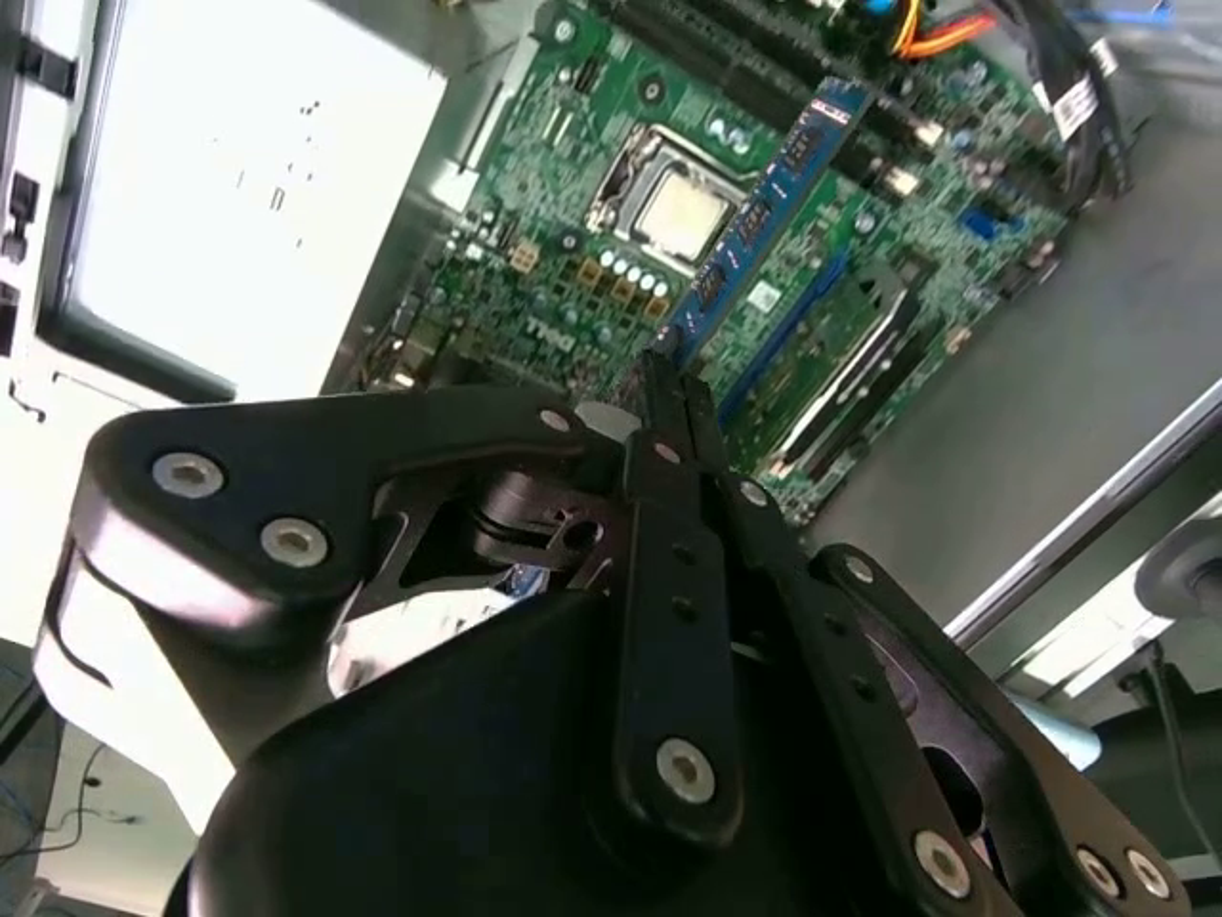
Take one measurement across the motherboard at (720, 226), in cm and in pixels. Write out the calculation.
Actual span: about 24.9 cm
Endpoints: (486, 143), (979, 319)
Span in the image = sqrt((979 - 486)^2 + (319 - 143)^2) = 523 px
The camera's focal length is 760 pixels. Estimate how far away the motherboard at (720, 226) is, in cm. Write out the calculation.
Depth = focal length * actual span / span in the image = 760 * 24.9 / 523 = 36.2 cm
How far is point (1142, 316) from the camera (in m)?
0.286
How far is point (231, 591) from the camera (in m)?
0.068
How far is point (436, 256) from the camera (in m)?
0.361
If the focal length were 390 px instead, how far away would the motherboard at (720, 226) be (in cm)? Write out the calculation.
Depth = focal length * actual span / span in the image = 390 * 24.9 / 523 = 18.6 cm
